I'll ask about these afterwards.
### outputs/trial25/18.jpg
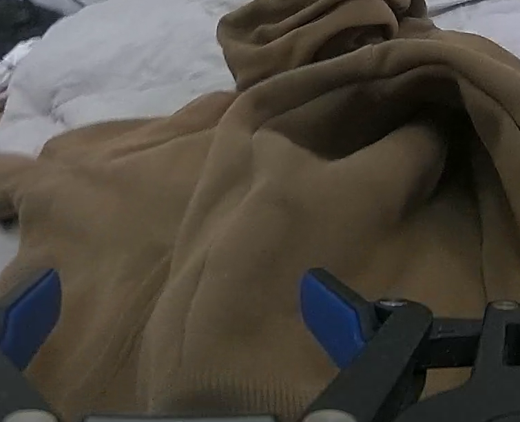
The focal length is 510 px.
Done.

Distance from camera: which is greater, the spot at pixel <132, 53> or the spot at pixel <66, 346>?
the spot at pixel <132, 53>
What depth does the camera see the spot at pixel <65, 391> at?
0.266 m
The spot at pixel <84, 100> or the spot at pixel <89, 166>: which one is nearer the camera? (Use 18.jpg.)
the spot at pixel <89, 166>
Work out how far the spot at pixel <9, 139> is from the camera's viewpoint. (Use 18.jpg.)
0.829 m
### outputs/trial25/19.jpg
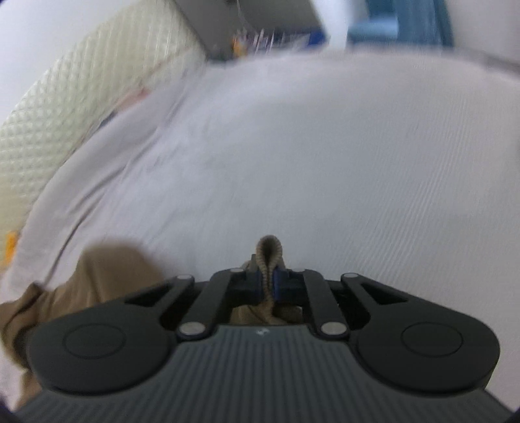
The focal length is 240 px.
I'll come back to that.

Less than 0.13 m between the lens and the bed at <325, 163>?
no
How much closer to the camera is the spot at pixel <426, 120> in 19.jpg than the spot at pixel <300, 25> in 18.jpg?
0.257 m
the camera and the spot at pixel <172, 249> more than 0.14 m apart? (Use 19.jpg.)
yes
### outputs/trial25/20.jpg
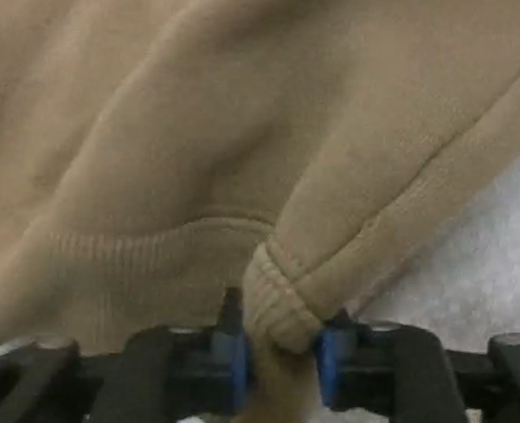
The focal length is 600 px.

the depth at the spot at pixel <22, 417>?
0.070 m
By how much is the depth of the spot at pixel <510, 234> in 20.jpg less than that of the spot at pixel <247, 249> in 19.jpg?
0.075 m
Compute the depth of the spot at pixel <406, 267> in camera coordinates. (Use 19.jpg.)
0.177 m
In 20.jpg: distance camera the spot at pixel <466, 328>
0.184 m
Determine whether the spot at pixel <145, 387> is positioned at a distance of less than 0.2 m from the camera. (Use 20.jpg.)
yes
